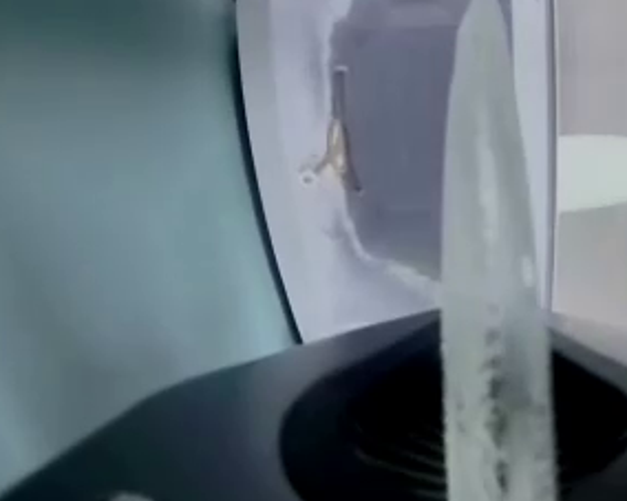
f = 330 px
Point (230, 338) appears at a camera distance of 0.281 m.
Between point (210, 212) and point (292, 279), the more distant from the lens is point (292, 279).
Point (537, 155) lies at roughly 0.191 m from the camera.
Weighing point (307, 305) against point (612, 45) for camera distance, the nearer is point (307, 305).
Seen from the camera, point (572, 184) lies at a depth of 0.278 m.
